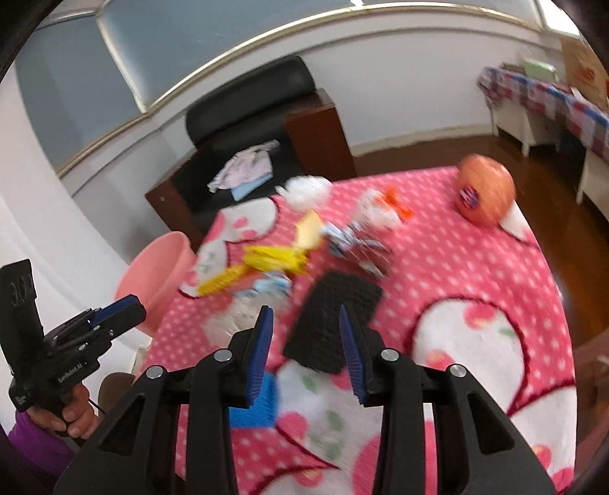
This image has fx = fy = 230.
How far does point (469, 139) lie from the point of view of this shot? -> roughly 123.3 cm
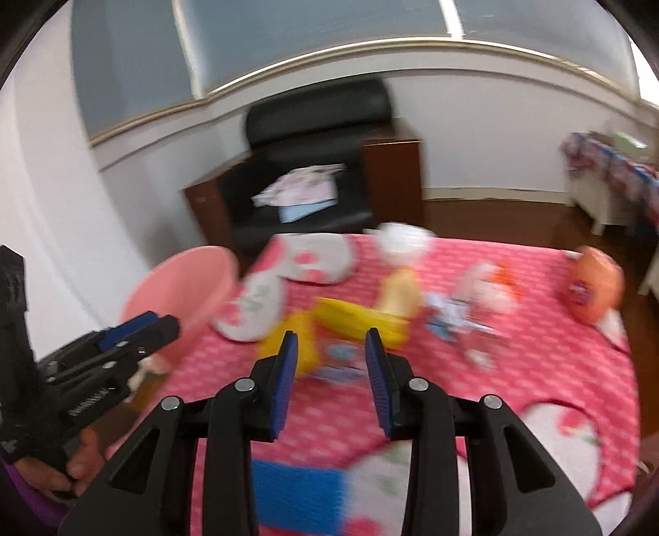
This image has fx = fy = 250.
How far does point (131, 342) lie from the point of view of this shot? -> roughly 11.8 cm
